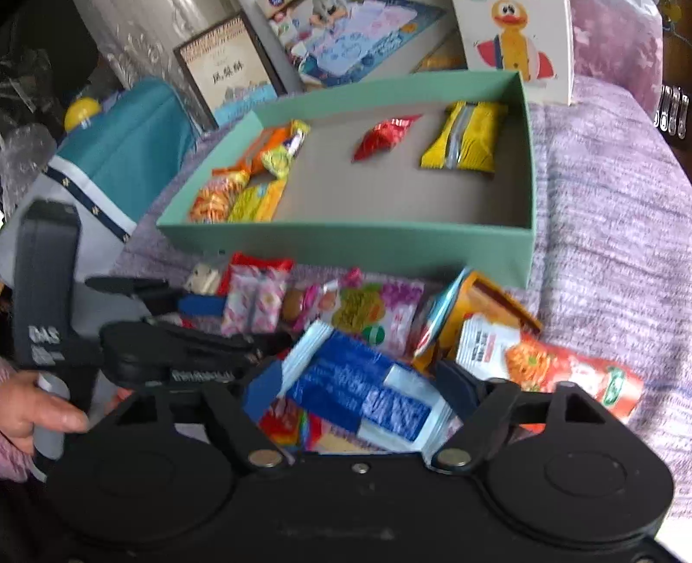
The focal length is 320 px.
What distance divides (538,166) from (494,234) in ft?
0.49

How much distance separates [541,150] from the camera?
0.843ft

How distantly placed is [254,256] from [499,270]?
215 mm

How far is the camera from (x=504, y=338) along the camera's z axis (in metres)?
0.15

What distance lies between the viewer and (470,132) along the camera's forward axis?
0.27 m

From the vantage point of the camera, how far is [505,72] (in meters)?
0.26

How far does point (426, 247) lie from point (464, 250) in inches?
0.96

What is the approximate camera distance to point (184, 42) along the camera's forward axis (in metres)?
0.43

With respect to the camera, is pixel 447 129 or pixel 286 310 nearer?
pixel 286 310

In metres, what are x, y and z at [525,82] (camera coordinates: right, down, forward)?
(0.208, -0.251, 0.303)

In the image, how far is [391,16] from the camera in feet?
1.14

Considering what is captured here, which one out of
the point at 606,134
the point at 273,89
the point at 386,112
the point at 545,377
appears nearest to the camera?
the point at 545,377

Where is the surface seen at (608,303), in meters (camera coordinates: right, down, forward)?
(0.166, 0.013, 0.166)

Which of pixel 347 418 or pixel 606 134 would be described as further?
pixel 606 134

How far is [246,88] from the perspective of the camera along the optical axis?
528 millimetres

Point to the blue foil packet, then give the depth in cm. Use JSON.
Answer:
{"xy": [363, 386], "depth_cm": 16.0}

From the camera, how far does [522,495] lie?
0.134 ft

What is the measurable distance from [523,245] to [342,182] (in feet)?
0.68
